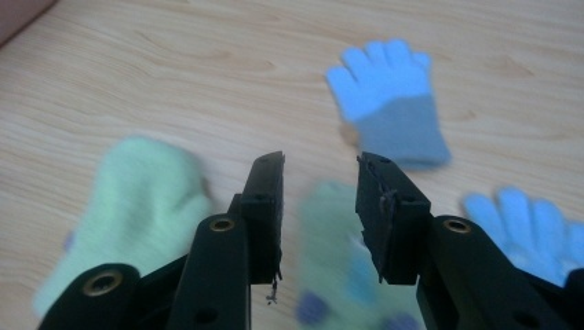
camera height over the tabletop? 7.2 in
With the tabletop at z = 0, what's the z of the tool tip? 3.2 in
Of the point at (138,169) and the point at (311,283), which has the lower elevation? the point at (311,283)
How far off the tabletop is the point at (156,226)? 0.7 in
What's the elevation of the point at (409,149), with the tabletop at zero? 0.8 in
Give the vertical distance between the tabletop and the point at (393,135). 0.7 in
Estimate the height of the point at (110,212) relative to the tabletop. 0.7 in
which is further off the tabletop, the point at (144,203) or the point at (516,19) the point at (144,203)
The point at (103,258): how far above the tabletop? 0.7 in
